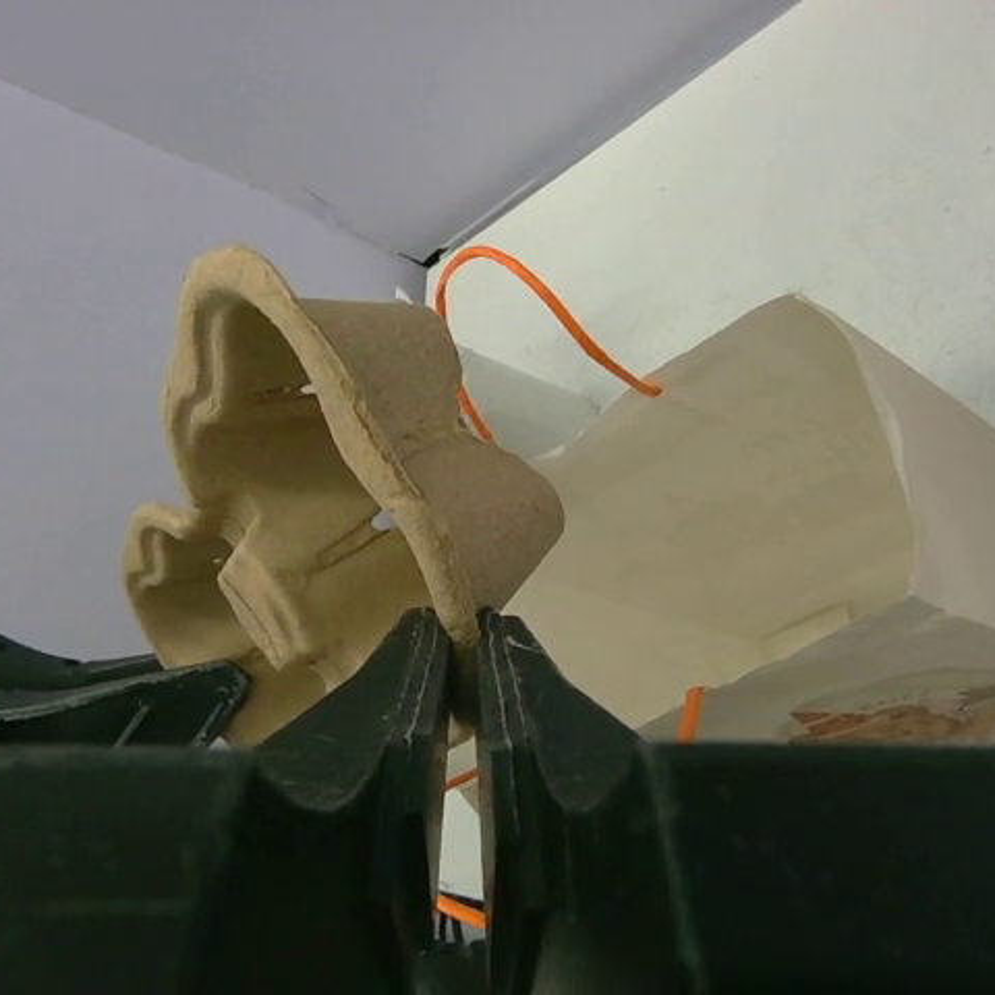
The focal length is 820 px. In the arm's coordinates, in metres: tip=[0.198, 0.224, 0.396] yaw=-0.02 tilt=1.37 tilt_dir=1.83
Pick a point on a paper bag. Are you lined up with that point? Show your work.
Paper bag: pixel (774, 564)
Going straight down, the gripper lands at: (972, 690)
Gap right in the picture ≈ -0.113 m
Gap up in the picture ≈ 0.083 m
Picture right, in the arm's axes = (cos(yaw), sin(yaw)) = (cos(-0.02), sin(-0.02)) = (1.000, -0.020)
Picture up, in the arm's axes = (-sin(yaw), cos(yaw)) = (0.020, 1.000)
Move = gap right × picture right + gap up × picture up = -0.113 × (1.000, -0.020) + 0.083 × (0.020, 1.000) = (-0.111, 0.085) m
Goal = tip + move = (0.198, 0.224) + (-0.111, 0.085) = (0.087, 0.309) m
Length of the move = √((-0.111)² + 0.085²) = 0.140 m
Lined up (within 0.02 m)? 0.140 ≥ 0.02, so no
